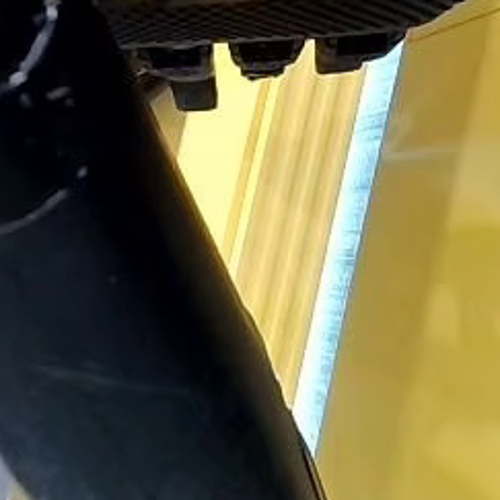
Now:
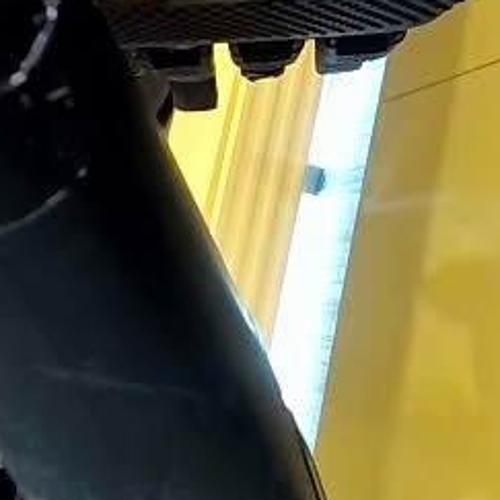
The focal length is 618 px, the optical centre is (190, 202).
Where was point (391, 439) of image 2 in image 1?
[409, 389]
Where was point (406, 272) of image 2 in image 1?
[429, 221]
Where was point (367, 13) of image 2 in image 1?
on the gripper
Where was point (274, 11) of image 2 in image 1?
on the gripper
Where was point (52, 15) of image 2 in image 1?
on the gripper
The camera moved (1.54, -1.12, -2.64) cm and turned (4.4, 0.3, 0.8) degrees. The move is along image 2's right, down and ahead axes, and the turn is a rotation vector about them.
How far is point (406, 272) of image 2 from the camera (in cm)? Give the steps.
In image 1: (429, 221)
Lens distortion: small
With the camera's turn undone = (429, 221) rotated by (-4.4, -0.3, -0.8) degrees = (427, 265)
Shift in x = 427 − 406 = 21 px
Pixels from centre = 427 − 190 = 237 px
Depth = (focal length × move right − pixels from centre × move ahead) ÷ shift = (618 × 1.54 − 237 × (-2.64)) ÷ 21 = (951.72 − (-625.68)) ÷ 21 = 1577.4 ÷ 21 = 75.1 cm
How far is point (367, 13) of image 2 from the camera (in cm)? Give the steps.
In image 1: it moves with the camera, so can't triangulate
Depth by eye ≈ 7.4 cm
